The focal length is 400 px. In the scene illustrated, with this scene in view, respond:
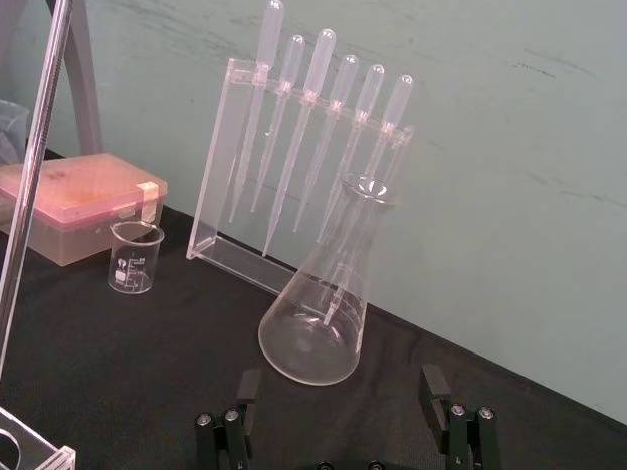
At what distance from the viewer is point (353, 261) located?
284 millimetres

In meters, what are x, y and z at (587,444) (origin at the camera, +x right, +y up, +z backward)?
(0.236, -0.181, -0.332)

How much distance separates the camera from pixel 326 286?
29.9 cm

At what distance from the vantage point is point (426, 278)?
65.6 centimetres

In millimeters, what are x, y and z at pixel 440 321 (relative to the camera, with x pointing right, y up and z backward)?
(217, -149, -670)

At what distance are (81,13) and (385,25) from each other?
0.39 metres

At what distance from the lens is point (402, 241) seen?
2.142 ft

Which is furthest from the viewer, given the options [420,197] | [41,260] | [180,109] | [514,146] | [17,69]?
[17,69]

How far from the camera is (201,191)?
1.199 feet

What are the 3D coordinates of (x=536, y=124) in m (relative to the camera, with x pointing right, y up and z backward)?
(0.306, 0.153, -0.539)

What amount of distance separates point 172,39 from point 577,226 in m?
0.72

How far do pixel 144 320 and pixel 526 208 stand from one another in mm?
529

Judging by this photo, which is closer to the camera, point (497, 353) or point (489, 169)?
point (489, 169)

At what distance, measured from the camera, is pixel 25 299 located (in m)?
0.28

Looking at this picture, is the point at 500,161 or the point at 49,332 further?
the point at 500,161

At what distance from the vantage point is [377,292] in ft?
2.28

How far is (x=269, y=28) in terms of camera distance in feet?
1.04

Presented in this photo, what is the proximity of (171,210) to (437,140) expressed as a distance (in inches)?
15.36

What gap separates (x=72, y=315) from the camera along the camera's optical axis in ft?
0.94

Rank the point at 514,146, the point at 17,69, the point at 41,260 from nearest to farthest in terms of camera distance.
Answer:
1. the point at 41,260
2. the point at 514,146
3. the point at 17,69

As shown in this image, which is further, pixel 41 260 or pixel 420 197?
pixel 420 197

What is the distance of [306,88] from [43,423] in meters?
0.29

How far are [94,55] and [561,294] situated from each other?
2.999 ft
